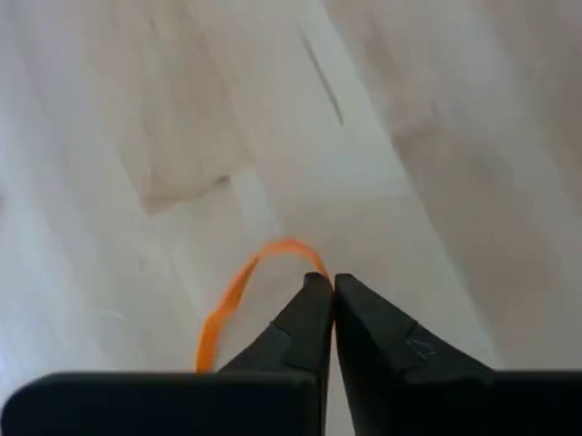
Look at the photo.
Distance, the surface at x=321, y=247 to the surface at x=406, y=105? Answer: Estimated: 5.4 centimeters.
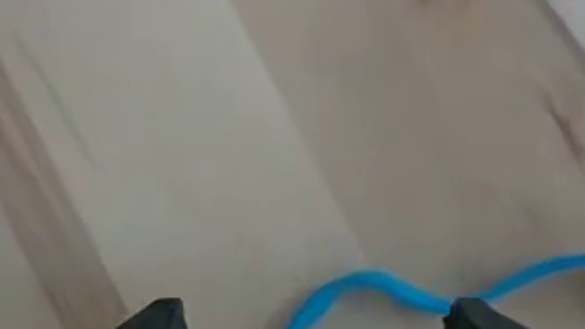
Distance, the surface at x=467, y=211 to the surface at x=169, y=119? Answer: Estimated: 5.9 centimeters.
